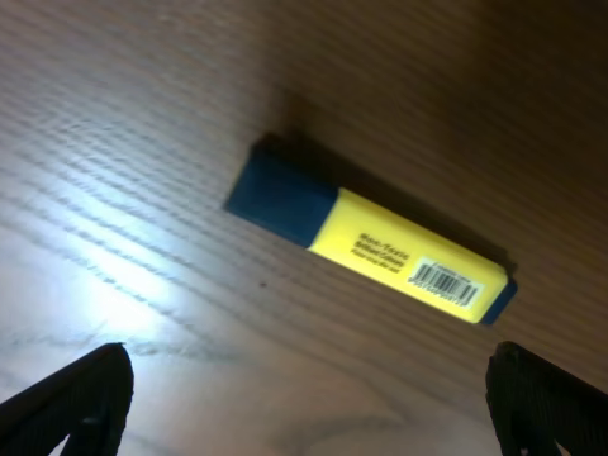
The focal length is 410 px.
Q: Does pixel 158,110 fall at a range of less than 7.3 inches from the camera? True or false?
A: True
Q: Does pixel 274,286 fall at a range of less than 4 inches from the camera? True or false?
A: False
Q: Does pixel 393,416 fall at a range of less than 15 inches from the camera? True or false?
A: True
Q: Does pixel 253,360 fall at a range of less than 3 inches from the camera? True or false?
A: False
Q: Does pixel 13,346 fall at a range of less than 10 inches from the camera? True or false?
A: True
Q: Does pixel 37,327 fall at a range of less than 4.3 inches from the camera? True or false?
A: False
